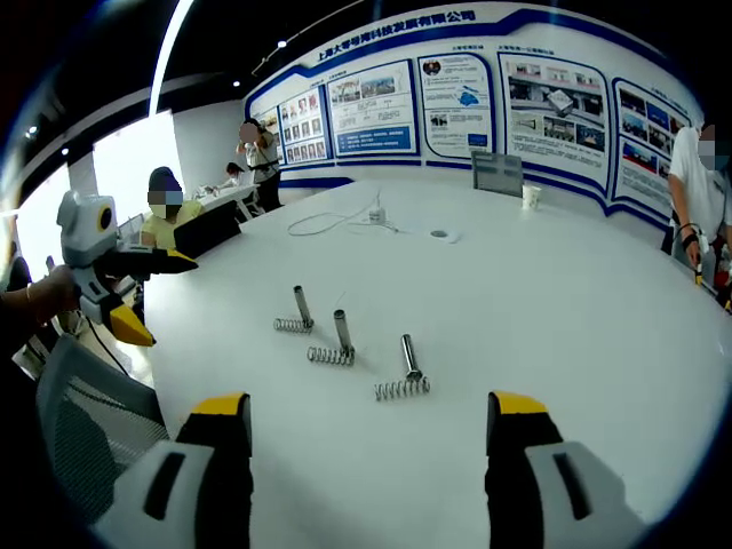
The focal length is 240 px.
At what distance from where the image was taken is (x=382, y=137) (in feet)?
7.507

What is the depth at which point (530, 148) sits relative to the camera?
56.30 inches

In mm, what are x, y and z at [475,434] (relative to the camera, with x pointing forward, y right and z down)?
(164, 91, 131)

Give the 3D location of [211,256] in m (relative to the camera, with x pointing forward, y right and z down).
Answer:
(0.573, -0.451, -0.074)

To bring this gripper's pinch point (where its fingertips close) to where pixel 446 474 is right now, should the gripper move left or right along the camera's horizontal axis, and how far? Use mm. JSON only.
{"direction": "right", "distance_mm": 56}

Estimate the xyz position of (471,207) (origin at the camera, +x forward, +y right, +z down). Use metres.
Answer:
(0.701, 0.327, -0.243)

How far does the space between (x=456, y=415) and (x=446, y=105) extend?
2.362m

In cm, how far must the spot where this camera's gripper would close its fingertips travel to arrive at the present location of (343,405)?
10.1

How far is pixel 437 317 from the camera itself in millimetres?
299

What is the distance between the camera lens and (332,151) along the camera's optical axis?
281.6 cm

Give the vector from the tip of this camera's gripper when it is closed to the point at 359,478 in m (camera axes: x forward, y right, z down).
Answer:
(0.018, -0.012, 0.093)

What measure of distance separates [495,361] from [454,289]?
14.0 centimetres

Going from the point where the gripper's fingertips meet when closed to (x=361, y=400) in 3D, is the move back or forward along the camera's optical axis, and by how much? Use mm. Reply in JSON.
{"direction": "forward", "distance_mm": 84}

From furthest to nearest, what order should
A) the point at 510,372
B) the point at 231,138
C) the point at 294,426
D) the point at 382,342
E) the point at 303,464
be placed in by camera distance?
the point at 231,138 → the point at 382,342 → the point at 510,372 → the point at 294,426 → the point at 303,464

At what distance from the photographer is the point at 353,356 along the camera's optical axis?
255 millimetres

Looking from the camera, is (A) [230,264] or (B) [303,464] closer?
(B) [303,464]

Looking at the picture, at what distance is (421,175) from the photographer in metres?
2.276

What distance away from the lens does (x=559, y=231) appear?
0.520 m

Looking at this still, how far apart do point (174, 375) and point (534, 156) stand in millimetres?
2347

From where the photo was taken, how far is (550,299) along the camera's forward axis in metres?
0.298

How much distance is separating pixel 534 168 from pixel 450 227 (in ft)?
5.651

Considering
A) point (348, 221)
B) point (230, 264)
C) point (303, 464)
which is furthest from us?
point (348, 221)

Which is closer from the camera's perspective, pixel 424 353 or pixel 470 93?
pixel 424 353

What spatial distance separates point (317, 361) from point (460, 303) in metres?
0.203

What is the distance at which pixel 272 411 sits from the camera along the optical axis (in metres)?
0.200

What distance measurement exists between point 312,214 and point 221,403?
75.7 cm
